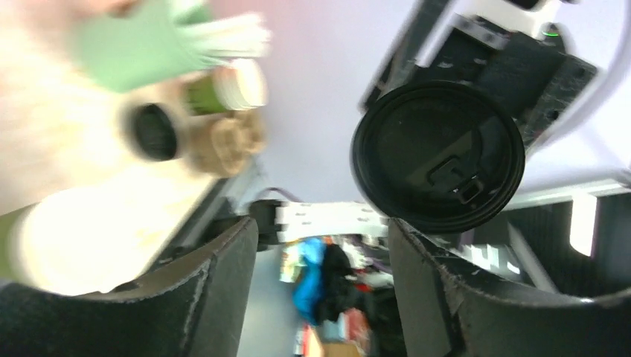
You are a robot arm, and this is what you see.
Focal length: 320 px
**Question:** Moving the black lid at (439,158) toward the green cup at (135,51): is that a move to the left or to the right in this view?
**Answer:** left

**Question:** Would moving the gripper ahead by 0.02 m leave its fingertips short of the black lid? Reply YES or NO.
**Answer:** YES.

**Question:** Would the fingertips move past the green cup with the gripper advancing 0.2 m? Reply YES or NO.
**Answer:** NO.

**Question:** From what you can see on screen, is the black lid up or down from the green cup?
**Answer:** down

